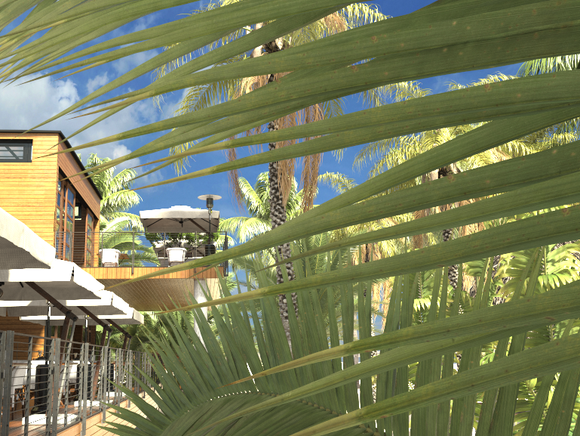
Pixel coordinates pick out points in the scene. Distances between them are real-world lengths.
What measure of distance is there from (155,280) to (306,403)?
17979 mm

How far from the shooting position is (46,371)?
32.3ft

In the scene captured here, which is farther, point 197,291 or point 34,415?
point 197,291

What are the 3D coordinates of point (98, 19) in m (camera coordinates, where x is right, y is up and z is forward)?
(-0.12, 0.12, 0.41)

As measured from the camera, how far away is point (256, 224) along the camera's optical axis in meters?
45.4

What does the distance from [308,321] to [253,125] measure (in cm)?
76

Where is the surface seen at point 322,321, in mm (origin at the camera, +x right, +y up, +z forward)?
(52, -167, 1083)

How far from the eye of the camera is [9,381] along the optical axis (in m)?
5.12

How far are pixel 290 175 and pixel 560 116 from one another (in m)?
14.5

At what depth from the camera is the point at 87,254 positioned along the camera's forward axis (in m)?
23.6

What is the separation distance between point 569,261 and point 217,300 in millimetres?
7326

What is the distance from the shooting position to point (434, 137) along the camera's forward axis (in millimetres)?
17141

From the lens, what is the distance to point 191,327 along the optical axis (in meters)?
1.48

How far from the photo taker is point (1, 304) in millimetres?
10629

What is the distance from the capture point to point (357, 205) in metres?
0.26

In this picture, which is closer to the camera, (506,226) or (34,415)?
(506,226)

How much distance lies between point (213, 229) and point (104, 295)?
1150cm

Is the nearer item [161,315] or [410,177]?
[410,177]

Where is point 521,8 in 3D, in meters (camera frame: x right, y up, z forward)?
(0.10, 0.09, 0.30)

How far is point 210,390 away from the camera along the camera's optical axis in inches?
55.5

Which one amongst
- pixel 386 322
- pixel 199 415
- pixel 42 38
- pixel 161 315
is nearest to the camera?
pixel 42 38

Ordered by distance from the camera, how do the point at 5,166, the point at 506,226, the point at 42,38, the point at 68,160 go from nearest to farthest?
the point at 506,226 < the point at 42,38 < the point at 5,166 < the point at 68,160

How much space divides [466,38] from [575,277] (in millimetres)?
6289
